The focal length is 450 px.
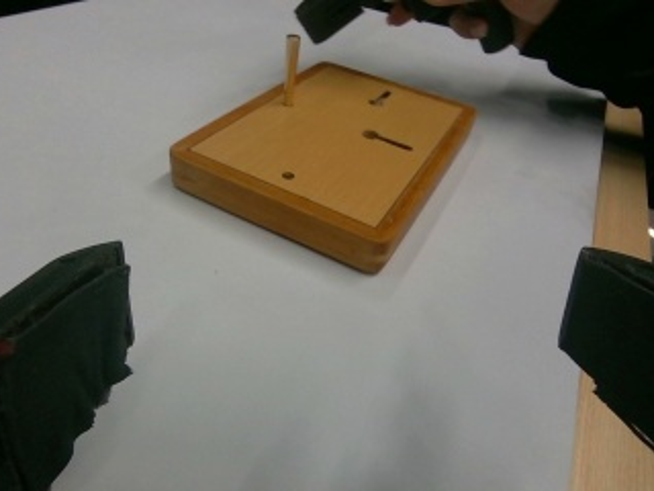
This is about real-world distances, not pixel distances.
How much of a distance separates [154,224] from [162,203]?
0.02 metres

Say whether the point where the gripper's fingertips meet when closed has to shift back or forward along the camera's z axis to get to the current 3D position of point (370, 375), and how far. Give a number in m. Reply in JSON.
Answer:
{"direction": "forward", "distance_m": 0.048}

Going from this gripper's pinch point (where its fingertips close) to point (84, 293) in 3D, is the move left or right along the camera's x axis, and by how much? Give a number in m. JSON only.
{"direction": "left", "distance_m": 0.042}

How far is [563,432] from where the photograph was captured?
0.15 m

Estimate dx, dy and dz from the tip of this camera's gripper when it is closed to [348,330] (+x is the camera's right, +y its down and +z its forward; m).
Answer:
(0.004, 0.026, 0.062)

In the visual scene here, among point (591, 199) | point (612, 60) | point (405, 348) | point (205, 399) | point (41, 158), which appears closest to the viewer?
point (205, 399)

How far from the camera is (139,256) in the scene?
0.19 metres

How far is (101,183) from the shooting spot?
22.5cm

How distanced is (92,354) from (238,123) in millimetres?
195

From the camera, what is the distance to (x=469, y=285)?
0.20m

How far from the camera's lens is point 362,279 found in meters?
0.20

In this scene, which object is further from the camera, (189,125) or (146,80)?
(146,80)

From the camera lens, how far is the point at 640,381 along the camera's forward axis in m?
0.08

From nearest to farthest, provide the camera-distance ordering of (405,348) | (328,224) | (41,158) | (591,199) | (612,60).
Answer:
(405,348) < (328,224) < (41,158) < (591,199) < (612,60)

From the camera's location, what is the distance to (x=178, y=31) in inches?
16.11

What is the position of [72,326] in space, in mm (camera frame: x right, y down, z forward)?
(-39, 12, 65)

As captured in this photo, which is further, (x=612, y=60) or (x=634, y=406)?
(x=612, y=60)

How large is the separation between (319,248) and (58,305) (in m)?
0.15

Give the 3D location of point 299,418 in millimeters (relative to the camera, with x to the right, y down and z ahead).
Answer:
(-9, 57, 146)

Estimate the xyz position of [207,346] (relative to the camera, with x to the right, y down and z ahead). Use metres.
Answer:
(-0.044, 0.037, 0.161)

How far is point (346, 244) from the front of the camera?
19.6 centimetres

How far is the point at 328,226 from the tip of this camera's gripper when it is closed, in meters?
0.08

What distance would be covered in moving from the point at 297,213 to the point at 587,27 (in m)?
0.24

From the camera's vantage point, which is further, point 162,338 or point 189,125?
point 189,125

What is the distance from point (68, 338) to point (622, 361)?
3.62 inches

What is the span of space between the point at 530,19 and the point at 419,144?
13.3cm

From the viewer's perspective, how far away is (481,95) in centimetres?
37.9
